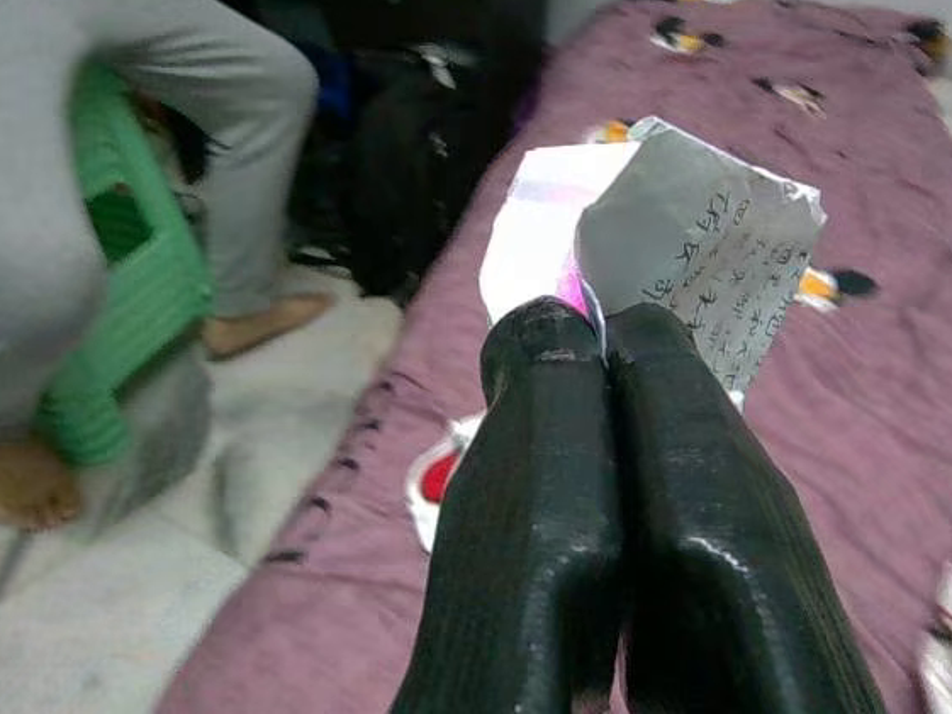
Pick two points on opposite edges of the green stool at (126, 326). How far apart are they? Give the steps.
Real size ≈ 44.6 cm
Edge pixels: (111, 460), (148, 135)
Size in pixels = sqrt((148 - 111)^2 + (460 - 135)^2) = 327 px
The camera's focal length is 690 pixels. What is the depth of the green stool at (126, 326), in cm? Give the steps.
Depth = focal length * real size / size in pixels = 690 * 44.6 / 327 = 94.1 cm
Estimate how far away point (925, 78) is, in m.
1.21
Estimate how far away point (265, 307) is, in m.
1.09
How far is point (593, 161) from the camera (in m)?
0.12
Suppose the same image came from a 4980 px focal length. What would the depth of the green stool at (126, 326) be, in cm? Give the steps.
Depth = focal length * real size / size in pixels = 4980 * 44.6 / 327 = 679.2 cm
